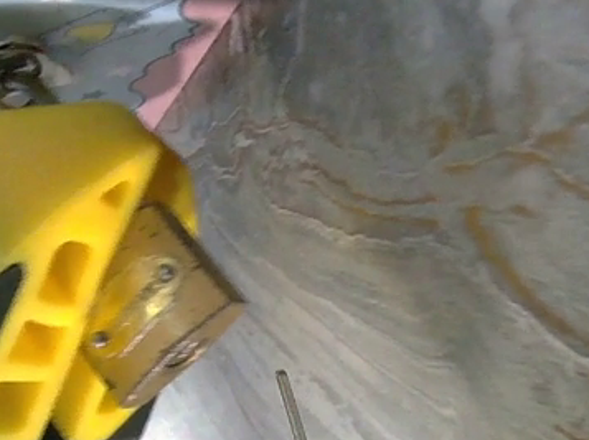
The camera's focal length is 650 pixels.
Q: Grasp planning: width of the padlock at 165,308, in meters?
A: 0.030 meters
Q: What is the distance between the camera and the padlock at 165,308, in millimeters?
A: 114 millimeters
